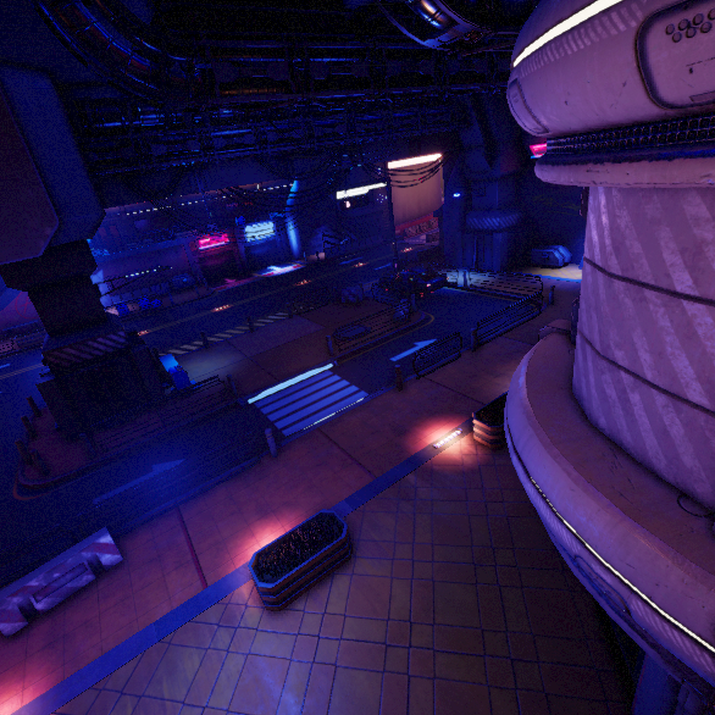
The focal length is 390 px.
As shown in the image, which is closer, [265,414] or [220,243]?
[265,414]

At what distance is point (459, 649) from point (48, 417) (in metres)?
19.4

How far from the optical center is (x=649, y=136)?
2945 millimetres

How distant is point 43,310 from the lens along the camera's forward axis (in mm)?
14814

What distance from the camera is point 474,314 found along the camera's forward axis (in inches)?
869

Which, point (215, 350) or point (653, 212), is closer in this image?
point (653, 212)

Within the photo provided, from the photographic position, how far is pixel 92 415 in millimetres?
16010

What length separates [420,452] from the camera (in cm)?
1219

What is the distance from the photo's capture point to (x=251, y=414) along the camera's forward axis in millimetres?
15928

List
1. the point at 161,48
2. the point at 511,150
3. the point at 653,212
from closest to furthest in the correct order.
the point at 653,212 < the point at 161,48 < the point at 511,150

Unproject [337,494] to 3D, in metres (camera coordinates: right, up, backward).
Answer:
(-0.59, -3.85, -11.11)

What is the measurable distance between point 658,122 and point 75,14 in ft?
32.4

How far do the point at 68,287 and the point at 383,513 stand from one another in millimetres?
14711

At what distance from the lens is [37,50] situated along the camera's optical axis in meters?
10.7

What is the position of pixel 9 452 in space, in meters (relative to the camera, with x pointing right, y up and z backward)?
(-14.51, -3.92, -15.94)

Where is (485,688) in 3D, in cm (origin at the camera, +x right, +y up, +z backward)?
(212, -554, -679)

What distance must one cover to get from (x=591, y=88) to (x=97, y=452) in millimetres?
17512

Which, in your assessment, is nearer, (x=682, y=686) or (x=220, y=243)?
(x=682, y=686)

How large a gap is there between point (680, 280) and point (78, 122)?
1935cm

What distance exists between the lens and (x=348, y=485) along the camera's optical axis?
37.4 ft

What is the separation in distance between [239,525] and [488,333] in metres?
14.3

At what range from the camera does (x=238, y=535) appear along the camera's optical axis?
10.3 meters

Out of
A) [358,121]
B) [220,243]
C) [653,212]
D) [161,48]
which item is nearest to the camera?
[653,212]
